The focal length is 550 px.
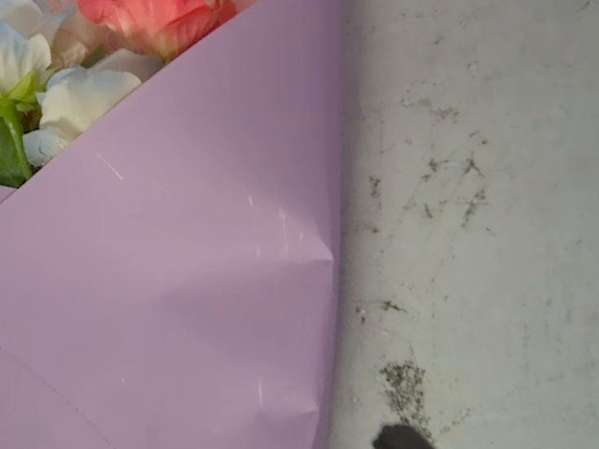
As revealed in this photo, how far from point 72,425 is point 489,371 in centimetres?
17.5

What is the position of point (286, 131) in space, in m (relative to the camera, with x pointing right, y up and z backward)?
(-0.006, 0.034, -0.214)

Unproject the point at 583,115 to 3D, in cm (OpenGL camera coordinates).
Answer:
(8.8, 3.5, -20.3)

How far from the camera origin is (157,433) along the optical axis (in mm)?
242

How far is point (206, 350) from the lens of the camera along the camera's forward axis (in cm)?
23.4

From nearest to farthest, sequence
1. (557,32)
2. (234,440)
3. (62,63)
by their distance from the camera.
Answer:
(557,32), (234,440), (62,63)

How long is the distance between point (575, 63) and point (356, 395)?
0.133 metres

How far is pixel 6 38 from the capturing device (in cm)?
22.7

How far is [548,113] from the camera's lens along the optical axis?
0.208 metres

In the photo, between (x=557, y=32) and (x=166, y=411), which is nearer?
(x=557, y=32)

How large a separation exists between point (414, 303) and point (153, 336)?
107mm

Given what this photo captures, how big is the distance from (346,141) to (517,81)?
2.46 inches

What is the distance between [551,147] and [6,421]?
25.6cm

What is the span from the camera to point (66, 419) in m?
0.251

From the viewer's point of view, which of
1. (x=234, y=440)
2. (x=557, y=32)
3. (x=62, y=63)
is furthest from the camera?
(x=62, y=63)

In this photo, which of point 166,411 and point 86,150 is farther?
point 166,411

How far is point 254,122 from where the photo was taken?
0.212 m

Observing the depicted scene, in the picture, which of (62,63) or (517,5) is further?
(62,63)

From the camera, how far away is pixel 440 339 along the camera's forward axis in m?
0.219

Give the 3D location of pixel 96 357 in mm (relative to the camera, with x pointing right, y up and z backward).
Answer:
(-94, -58, -249)

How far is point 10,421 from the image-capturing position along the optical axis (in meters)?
0.256

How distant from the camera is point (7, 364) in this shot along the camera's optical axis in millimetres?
258

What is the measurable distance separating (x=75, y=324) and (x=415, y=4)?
0.653 feet
